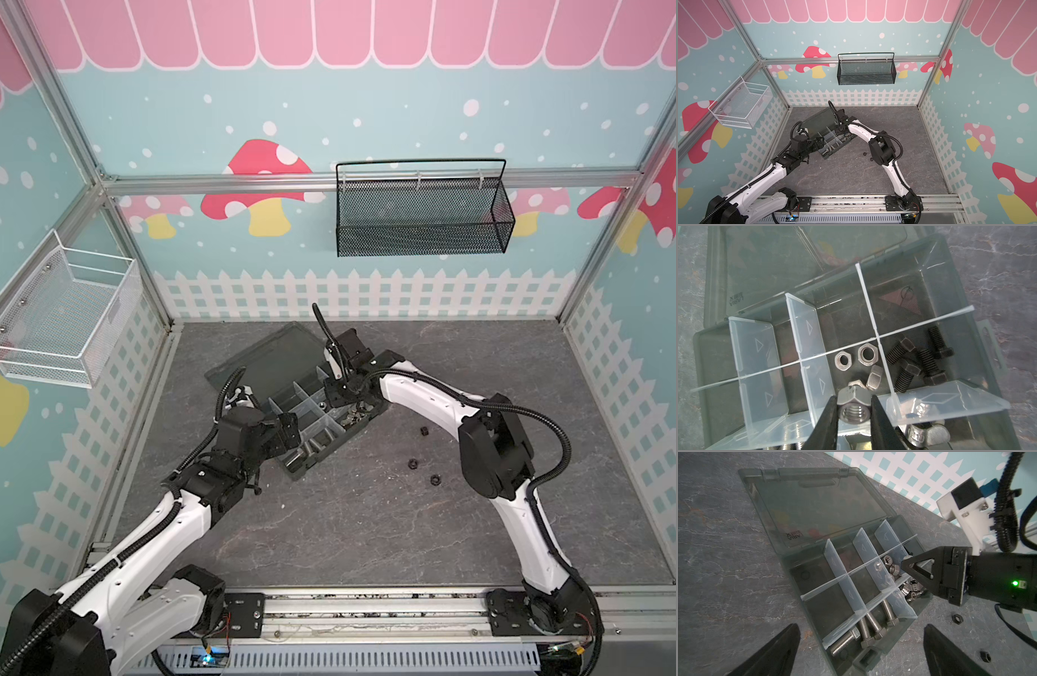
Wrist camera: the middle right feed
Question: wrist view, how much up or down to line the jaws with the dividers located at [806, 327]? Reply in plain English.
Answer: Estimate: 3 centimetres up.

Question: How far ahead of the fingertips, in the direction they point, is the dividers located at [806, 327]? Reply in plain English.
Answer: The dividers located at [806, 327]: 7 centimetres.

Question: How much further along its pointing direction must the tool tip go to reach the level of the silver nuts located at [843, 361]? Reply in plain English.
Answer: Looks like 7 centimetres.

